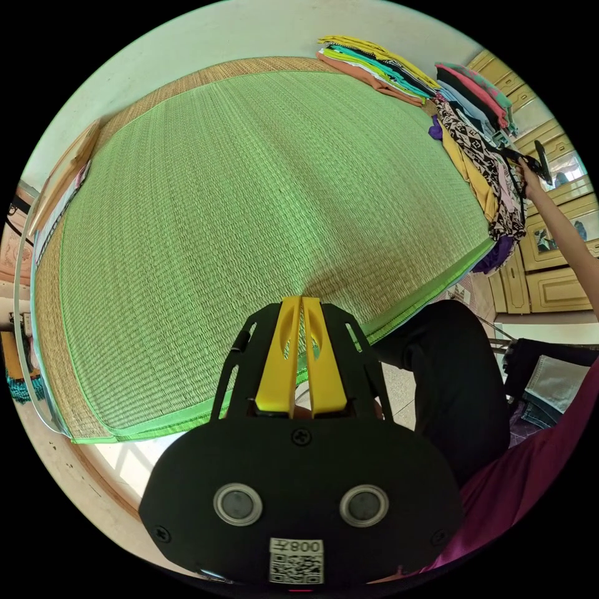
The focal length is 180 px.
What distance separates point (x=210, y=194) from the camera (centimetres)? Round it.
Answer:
16 centimetres
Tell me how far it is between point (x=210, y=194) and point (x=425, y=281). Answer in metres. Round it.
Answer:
0.29 metres
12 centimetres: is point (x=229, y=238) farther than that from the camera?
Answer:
yes
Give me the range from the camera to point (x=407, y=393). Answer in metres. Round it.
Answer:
0.82 metres
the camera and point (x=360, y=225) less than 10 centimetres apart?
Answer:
no
